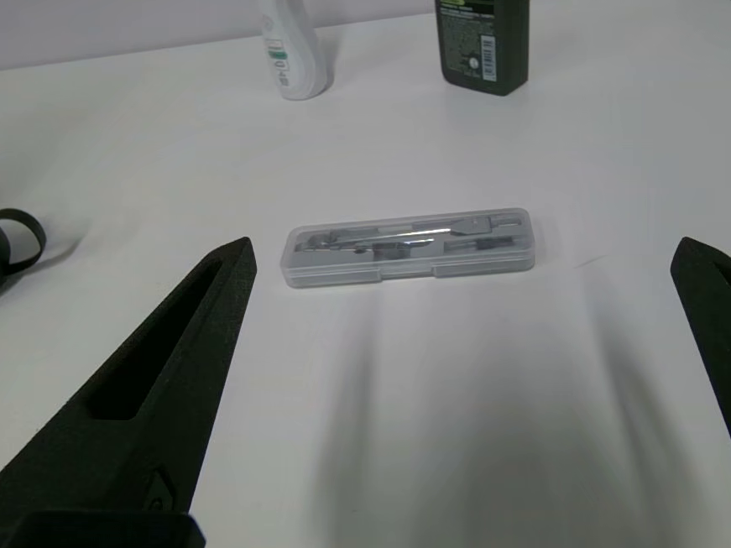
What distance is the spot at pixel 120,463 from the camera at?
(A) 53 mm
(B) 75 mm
B

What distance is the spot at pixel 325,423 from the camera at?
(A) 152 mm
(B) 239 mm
B

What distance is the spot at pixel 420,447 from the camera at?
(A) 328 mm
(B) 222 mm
B

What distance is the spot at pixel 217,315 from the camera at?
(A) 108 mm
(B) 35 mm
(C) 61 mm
A

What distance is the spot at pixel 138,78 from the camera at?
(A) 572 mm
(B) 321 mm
A

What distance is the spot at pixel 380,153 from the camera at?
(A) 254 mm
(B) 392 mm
B

